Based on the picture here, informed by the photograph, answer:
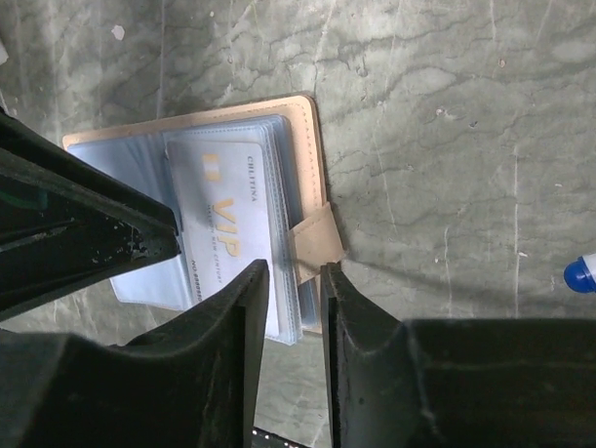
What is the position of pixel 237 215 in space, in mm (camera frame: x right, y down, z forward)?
(-25, -4, 161)

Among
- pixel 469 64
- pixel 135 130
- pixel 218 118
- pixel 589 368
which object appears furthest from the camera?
pixel 135 130

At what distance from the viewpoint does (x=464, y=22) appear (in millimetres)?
111

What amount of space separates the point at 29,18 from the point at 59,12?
0.025m

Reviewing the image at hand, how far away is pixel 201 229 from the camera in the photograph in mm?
176

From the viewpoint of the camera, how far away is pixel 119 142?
0.190 metres

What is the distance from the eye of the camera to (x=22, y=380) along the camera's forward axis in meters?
0.031

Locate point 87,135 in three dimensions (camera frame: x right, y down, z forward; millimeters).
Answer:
(-115, -49, 211)

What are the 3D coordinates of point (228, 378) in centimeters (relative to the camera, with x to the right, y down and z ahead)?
(-1.4, 3.2, 8.1)

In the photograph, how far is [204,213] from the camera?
17.1 cm

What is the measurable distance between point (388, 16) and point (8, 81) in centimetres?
23.1

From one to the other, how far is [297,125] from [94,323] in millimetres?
232

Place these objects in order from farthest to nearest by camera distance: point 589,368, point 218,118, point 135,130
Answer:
point 135,130, point 218,118, point 589,368

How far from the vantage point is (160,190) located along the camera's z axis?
185 millimetres

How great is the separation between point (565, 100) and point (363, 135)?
62mm

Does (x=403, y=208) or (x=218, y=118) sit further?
(x=218, y=118)

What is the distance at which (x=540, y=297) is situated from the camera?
0.128 m

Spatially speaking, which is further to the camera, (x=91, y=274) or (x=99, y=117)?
(x=99, y=117)

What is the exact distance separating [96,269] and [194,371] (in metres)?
0.117

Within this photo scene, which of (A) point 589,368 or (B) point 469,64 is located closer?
(A) point 589,368

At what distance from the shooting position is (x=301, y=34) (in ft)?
0.447

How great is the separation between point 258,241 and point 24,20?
0.178m

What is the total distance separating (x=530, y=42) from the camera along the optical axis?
4.15 inches
